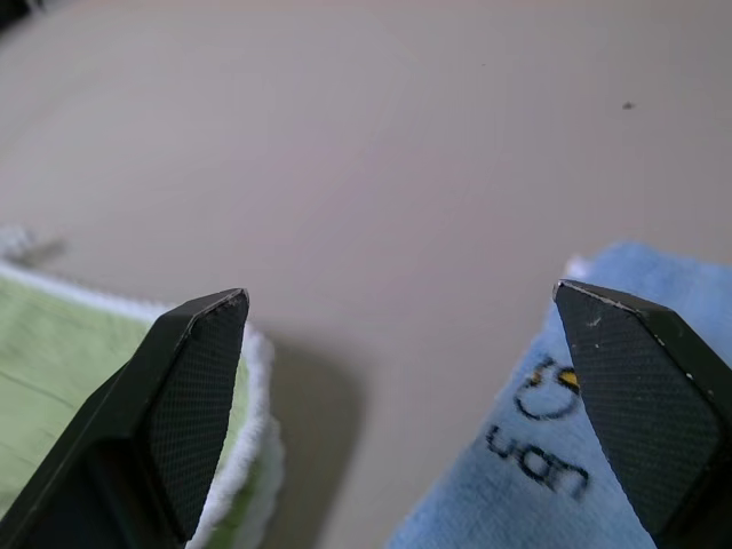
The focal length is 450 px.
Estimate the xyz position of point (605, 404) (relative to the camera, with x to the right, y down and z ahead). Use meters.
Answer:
(0.045, 0.024, 0.083)

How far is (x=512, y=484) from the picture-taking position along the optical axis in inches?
4.92

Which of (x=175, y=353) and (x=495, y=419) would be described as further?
(x=495, y=419)

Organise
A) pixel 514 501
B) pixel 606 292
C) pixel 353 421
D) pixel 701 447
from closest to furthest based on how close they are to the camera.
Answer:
pixel 701 447, pixel 606 292, pixel 514 501, pixel 353 421

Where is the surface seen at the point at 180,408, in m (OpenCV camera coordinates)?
(-0.027, 0.020, 0.067)

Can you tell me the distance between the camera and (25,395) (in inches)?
8.62

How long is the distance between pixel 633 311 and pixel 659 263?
0.333 ft

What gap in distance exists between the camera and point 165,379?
6.4 cm

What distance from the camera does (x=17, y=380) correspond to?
0.23 m

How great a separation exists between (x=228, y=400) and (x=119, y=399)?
3.2 cm

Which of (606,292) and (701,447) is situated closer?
(701,447)

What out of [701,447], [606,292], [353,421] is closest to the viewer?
[701,447]

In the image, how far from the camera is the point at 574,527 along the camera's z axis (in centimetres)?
11.4

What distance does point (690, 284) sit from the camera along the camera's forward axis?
0.15 meters

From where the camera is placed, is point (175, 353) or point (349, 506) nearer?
point (175, 353)

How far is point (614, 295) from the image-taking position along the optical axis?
0.09 m

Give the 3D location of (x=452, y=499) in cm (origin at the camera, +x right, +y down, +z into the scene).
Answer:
(2.6, 6.4, 12.7)

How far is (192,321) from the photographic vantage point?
74 millimetres

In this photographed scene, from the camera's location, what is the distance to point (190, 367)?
0.231 feet

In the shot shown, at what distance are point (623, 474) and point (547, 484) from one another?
0.05 m

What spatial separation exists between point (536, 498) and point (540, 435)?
18 millimetres

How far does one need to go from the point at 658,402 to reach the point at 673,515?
0.052ft

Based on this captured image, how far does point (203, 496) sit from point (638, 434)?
0.239ft
